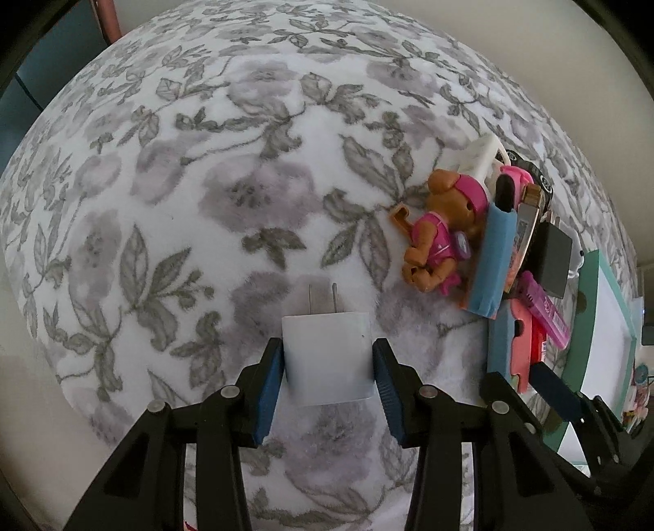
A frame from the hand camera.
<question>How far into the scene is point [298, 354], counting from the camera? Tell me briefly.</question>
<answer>The camera sees point [298, 354] at a depth of 102 mm.</answer>
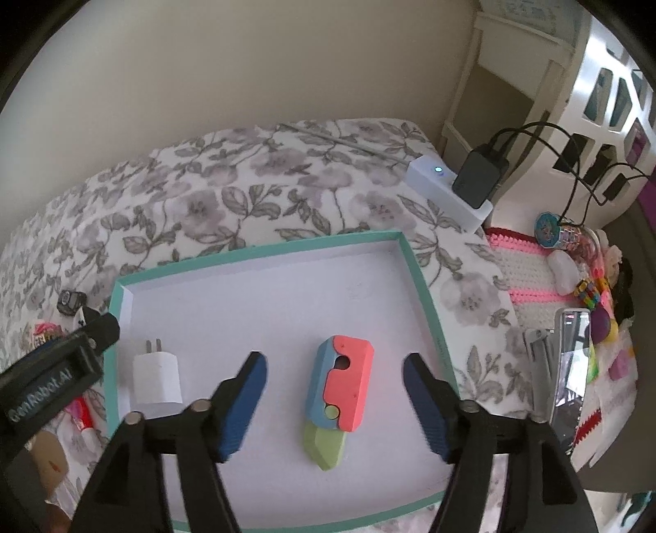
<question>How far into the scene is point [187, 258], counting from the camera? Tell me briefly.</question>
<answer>The camera sees point [187, 258] at a depth of 234 mm.</answer>
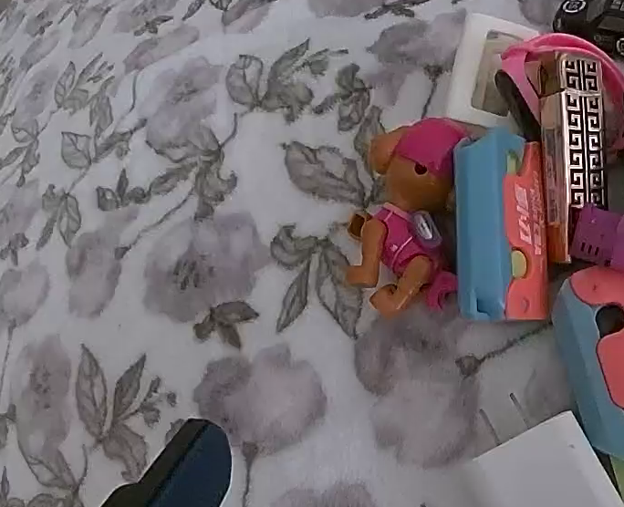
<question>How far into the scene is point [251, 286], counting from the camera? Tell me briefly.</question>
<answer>The camera sees point [251, 286] at a depth of 261 mm.</answer>
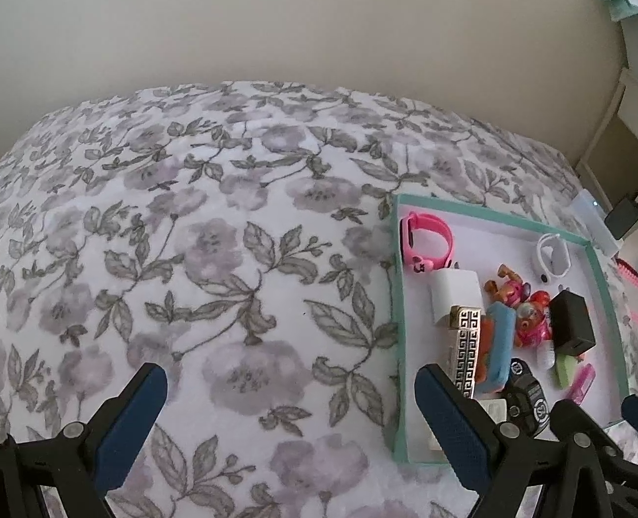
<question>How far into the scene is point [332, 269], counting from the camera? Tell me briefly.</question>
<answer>The camera sees point [332, 269] at a depth of 263 mm.</answer>
